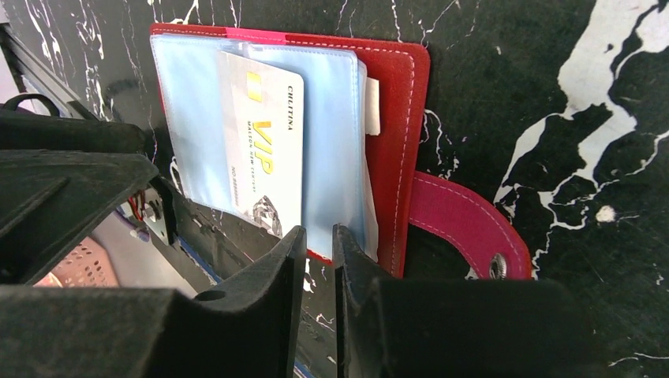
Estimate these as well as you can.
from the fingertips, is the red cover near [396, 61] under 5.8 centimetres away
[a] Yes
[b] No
b
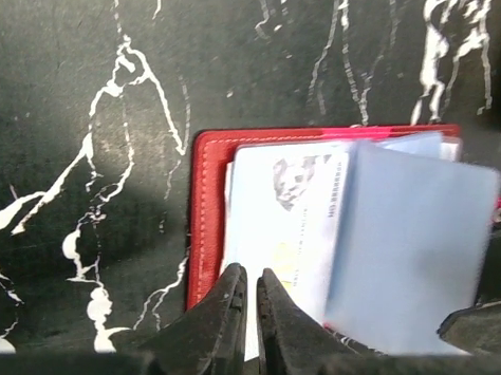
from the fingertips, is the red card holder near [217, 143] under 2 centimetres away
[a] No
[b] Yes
a
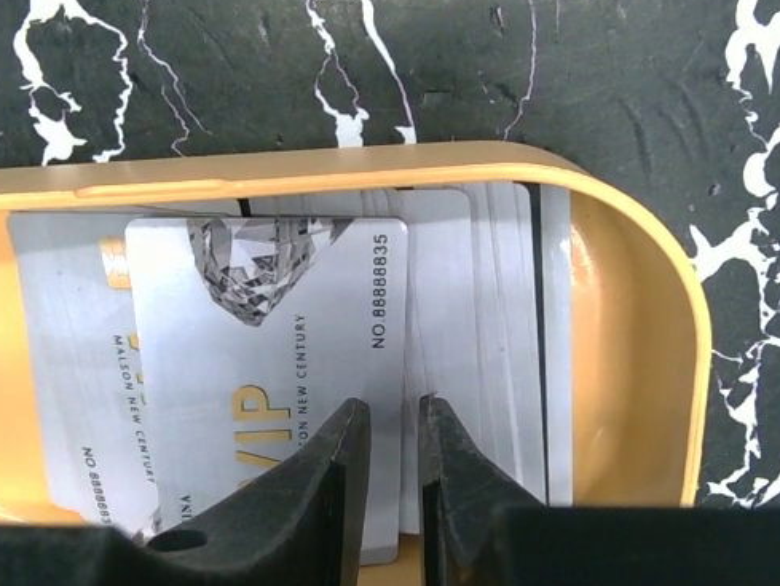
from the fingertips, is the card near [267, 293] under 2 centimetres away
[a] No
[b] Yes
a
